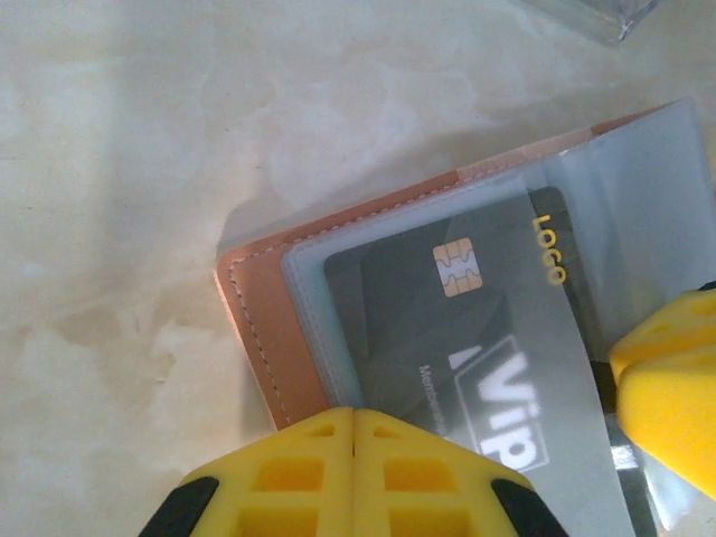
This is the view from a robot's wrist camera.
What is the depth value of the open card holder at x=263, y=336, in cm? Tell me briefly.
In camera coordinates, the open card holder at x=263, y=336 has a depth of 9.0 cm.

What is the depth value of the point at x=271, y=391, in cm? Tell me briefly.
In camera coordinates, the point at x=271, y=391 has a depth of 9.2 cm.

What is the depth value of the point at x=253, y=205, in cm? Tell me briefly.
In camera coordinates, the point at x=253, y=205 has a depth of 9.5 cm.

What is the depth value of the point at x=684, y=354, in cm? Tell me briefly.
In camera coordinates, the point at x=684, y=354 has a depth of 8.7 cm.

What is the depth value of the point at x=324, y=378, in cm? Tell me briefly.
In camera coordinates, the point at x=324, y=378 has a depth of 8.9 cm.

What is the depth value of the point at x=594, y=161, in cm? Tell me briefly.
In camera coordinates, the point at x=594, y=161 has a depth of 9.8 cm.

